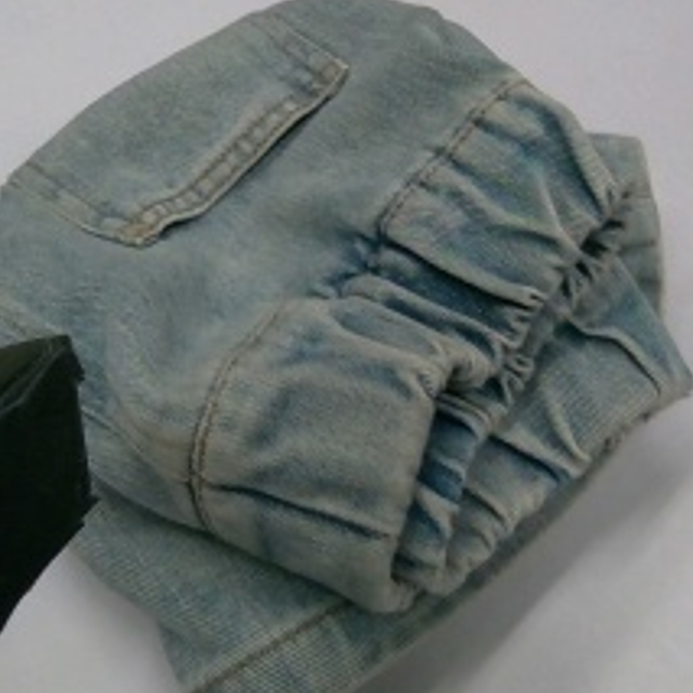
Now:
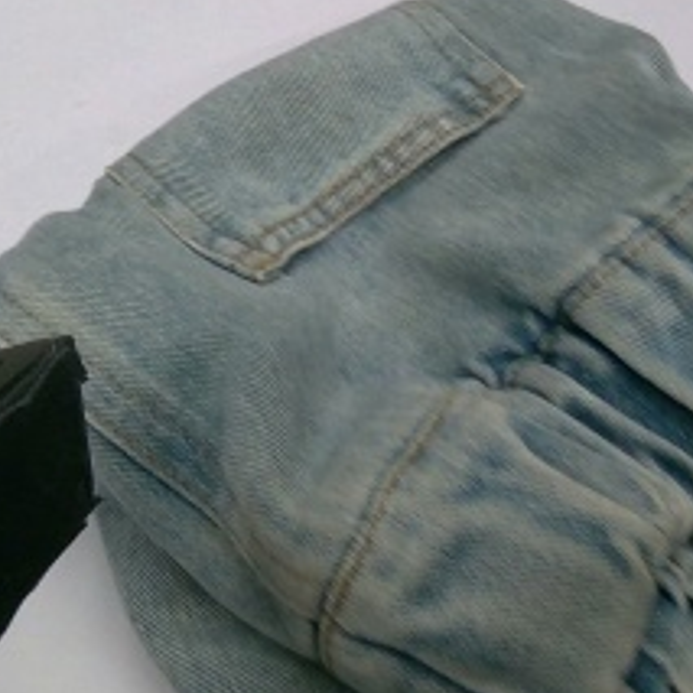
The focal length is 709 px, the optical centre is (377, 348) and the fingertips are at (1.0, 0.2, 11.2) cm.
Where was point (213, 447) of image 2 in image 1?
[101, 367]
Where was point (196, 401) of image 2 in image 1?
[85, 335]
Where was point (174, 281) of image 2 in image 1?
[62, 247]
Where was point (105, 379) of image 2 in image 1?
[10, 327]
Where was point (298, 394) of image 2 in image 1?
[169, 320]
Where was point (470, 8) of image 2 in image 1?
[303, 11]
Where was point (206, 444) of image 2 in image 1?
[95, 366]
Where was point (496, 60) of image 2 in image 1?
[326, 49]
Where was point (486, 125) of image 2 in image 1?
[322, 102]
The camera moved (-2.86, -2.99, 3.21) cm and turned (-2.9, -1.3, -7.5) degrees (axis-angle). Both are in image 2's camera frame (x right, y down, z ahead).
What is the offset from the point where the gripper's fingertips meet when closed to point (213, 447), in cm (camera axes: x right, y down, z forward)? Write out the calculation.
Match in image 1: (101, 367)
Lens distortion: small
Corrected for the turn = (101, 367) rotated by (2.9, 1.3, 7.5) degrees = (121, 296)
Parallax in y = 296 - 447 = -151 px
Pixels from centre = 296 - 348 = -52 px
Depth = (focal length × move down - pixels from centre × move ahead) / parallax = (709 × (-2.99) - (-52) × 3.21) / (-151) = (-2119.91 - (-166.92)) / (-151) = -1952.99 / (-151) = 12.9 cm
Right of the camera = (x - centre x) × depth / focal length = (213 - 377) × 12.9 / 709 = -3.0 cm
Down from the camera = (y - centre y) × depth / focal length = (447 - 348) × 12.9 / 709 = 1.8 cm
From the fingertips = (right, down, depth) - fingertips = (-3.0, 1.8, 12.9) - (1.0, 0.2, 11.2) = (-4.0, 1.6, 1.7) cm
Between the fingers? no
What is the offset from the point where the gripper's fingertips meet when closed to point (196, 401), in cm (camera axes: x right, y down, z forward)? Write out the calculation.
Match in image 1: (85, 335)
Lens distortion: small
Corrected for the turn = (85, 335) rotated by (2.9, 1.3, 7.5) degrees = (109, 263)
Parallax in y = 263 - 401 = -138 px
Pixels from centre = 263 - 348 = -85 px
Depth = (focal length × move down - pixels from centre × move ahead) / parallax = (709 × (-2.99) - (-85) × 3.21) / (-138) = (-2119.91 - (-272.85)) / (-138) = -1847.06 / (-138) = 13.4 cm
Right of the camera = (x - centre x) × depth / focal length = (196 - 377) × 13.4 / 709 = -3.4 cm
Down from the camera = (y - centre y) × depth / focal length = (401 - 348) × 13.4 / 709 = 1.0 cm
From the fingertips = (right, down, depth) - fingertips = (-3.4, 1.0, 13.4) - (1.0, 0.2, 11.2) = (-4.4, 0.8, 2.2) cm
Between the fingers? no
